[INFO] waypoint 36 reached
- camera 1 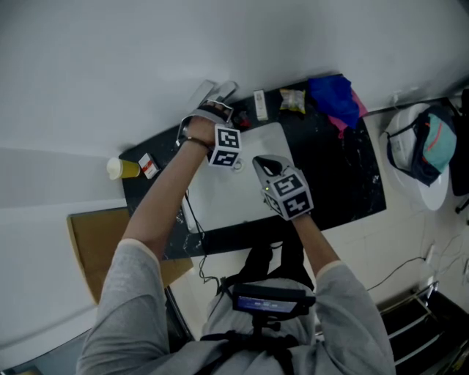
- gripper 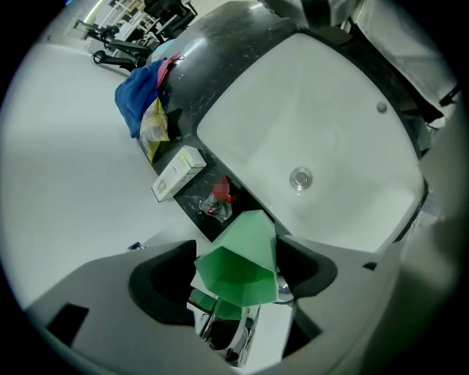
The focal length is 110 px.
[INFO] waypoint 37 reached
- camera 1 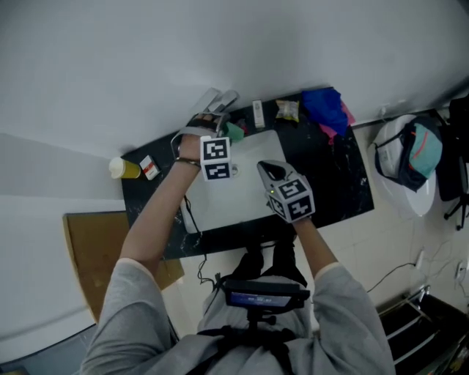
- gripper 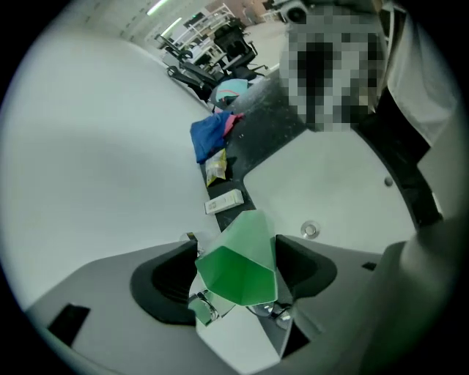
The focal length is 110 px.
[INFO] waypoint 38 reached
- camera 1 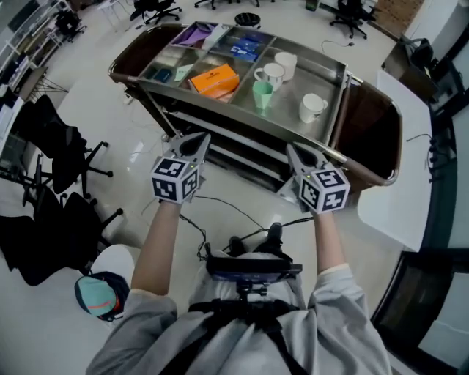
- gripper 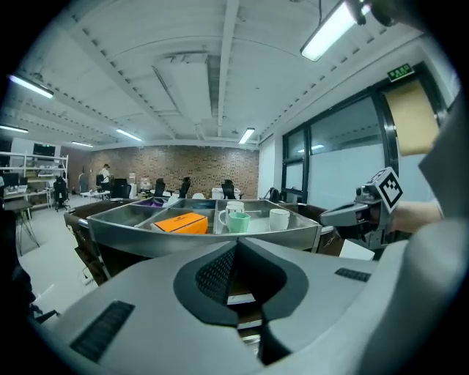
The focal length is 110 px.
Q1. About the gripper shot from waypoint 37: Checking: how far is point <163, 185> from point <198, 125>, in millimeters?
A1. Roughly 233 millimetres.

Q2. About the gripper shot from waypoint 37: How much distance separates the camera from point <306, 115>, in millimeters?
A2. Roughly 80 millimetres.

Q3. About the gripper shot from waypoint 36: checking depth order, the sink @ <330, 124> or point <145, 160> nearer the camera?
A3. The sink @ <330, 124>.

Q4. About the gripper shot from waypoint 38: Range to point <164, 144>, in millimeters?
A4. Roughly 3570 millimetres.

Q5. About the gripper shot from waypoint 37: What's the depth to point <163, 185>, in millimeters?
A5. Roughly 232 millimetres.

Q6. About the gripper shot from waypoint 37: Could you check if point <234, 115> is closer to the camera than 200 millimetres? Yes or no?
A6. No.

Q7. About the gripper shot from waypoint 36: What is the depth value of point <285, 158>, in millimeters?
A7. Roughly 142 millimetres.

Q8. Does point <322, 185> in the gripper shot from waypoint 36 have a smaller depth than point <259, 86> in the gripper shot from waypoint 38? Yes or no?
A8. Yes.

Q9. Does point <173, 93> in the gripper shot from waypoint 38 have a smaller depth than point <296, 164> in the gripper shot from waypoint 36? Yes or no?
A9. No.

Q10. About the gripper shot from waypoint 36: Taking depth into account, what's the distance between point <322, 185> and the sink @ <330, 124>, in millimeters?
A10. Roughly 88 millimetres.

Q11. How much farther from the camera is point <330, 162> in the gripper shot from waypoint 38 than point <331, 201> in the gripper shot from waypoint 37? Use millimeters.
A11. 1567 millimetres.

